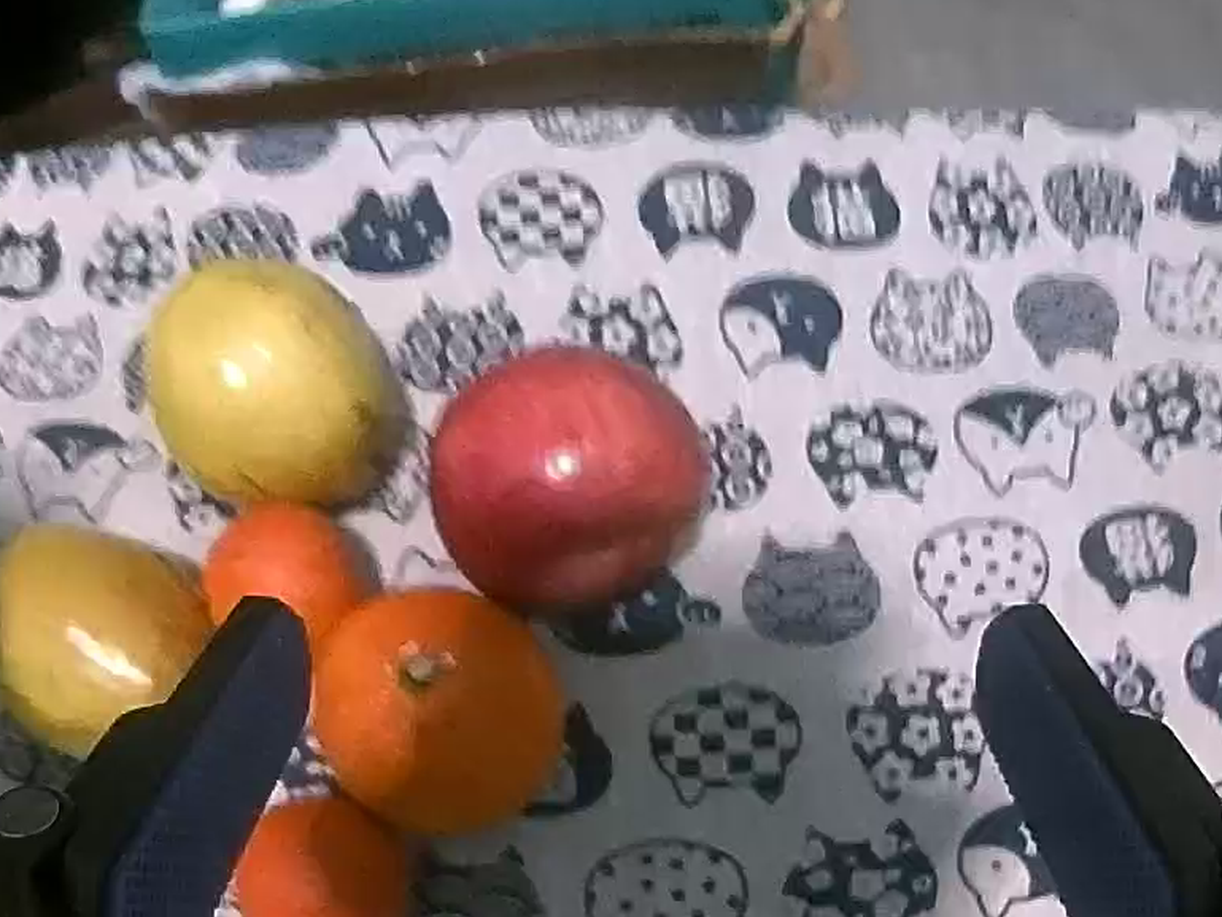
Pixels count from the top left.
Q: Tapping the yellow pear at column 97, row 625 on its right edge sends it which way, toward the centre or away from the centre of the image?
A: away from the centre
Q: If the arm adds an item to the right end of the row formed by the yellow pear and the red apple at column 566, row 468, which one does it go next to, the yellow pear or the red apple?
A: the red apple
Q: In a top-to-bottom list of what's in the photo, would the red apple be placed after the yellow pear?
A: no
